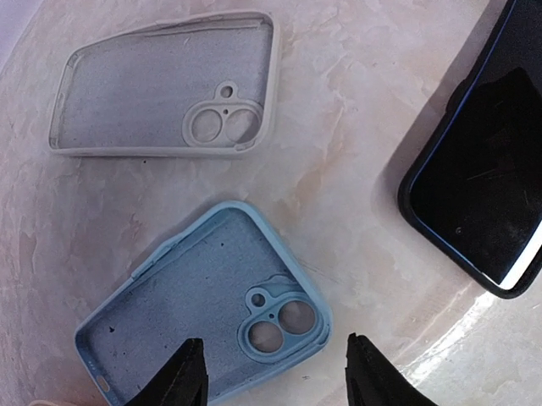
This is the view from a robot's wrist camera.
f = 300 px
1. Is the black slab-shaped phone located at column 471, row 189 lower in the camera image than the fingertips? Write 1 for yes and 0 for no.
0
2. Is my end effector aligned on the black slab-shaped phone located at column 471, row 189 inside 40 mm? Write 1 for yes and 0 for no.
0
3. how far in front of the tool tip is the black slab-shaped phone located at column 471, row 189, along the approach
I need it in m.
Approximately 0.030 m
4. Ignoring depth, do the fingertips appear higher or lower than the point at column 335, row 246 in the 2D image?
Lower
